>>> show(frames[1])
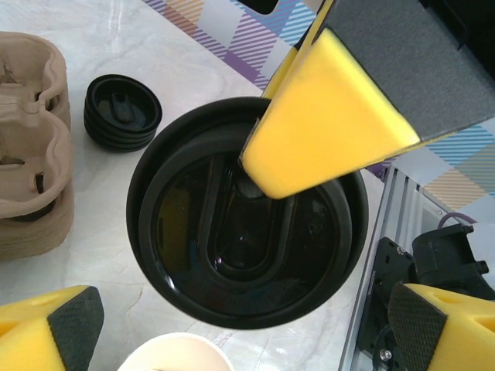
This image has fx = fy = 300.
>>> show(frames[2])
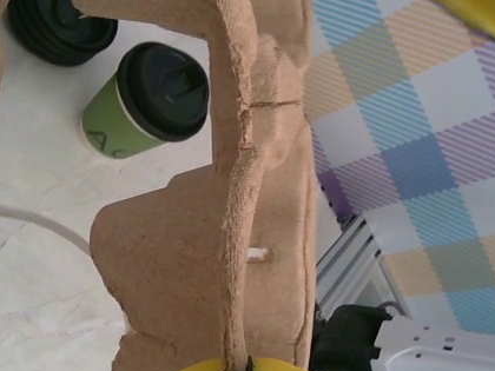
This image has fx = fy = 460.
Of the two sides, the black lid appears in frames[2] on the left.
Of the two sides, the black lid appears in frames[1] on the left.
